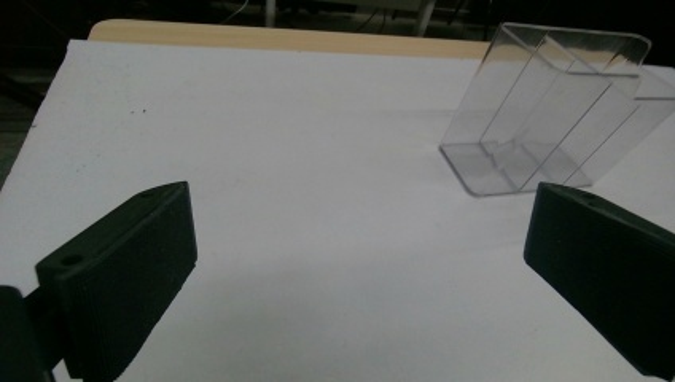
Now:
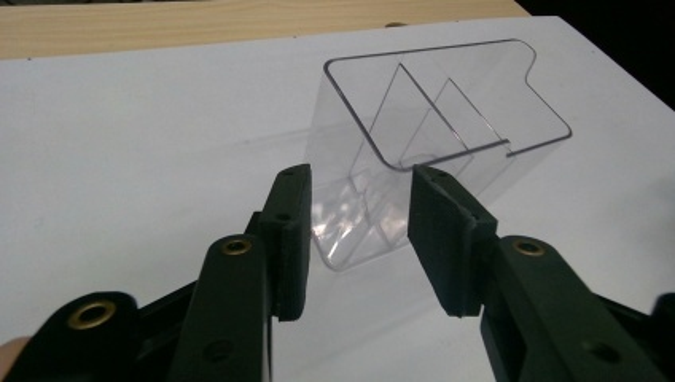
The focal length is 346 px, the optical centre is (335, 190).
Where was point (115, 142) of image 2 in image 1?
[362, 101]
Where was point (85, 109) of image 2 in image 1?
[339, 81]
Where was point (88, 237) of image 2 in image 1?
[362, 147]
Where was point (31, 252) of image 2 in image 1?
[332, 148]
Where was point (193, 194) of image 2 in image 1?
[420, 137]
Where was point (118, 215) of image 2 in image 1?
[377, 139]
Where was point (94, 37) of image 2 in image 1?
[322, 48]
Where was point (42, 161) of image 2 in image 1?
[323, 104]
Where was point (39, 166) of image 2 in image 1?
[322, 106]
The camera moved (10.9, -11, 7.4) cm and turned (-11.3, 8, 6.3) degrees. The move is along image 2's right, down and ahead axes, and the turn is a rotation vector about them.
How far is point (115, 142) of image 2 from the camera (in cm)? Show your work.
Same point in image 1: (362, 101)
Lens distortion: small
With the camera's turn undone = (362, 101) rotated by (11.3, -8, -6.3) degrees = (299, 23)
Parallax in x = 299 - 115 = 184 px
Pixels from centre = 299 - 335 = -36 px
Depth = (focal length × move right - pixels from centre × move ahead) / parallax = (346 × 10.9 - (-36) × 7.4) / 184 = (3771.4 - (-266.4)) / 184 = 4037.8 / 184 = 21.9 cm
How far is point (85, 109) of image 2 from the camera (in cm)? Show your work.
Same point in image 1: (339, 81)
Lens distortion: small
With the camera's turn undone = (339, 81) rotated by (11.3, -8, -6.3) degrees = (271, 1)
Parallax in x = 271 - 85 = 186 px
Pixels from centre = 271 - 335 = -64 px
Depth = (focal length × move right - pixels from centre × move ahead) / parallax = (346 × 10.9 - (-64) × 7.4) / 186 = (3771.4 - (-473.6)) / 186 = 4245 / 186 = 22.8 cm
